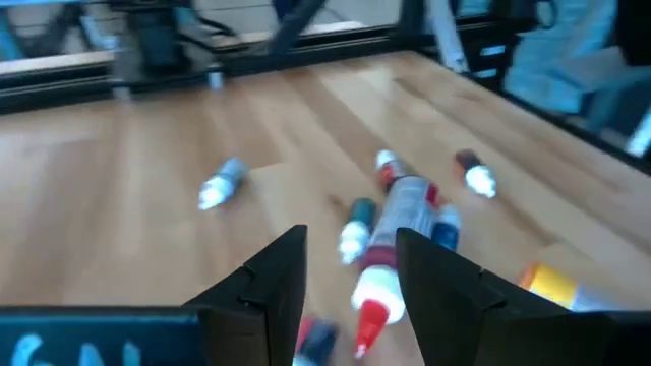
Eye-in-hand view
**How does the arm need to move the fingertips, in the gripper frame, to reach the red nozzle at pixel (373,311)? Roughly is fine.**
The red nozzle at pixel (373,311) is 1 cm right, 6 cm down and 4 cm forward.

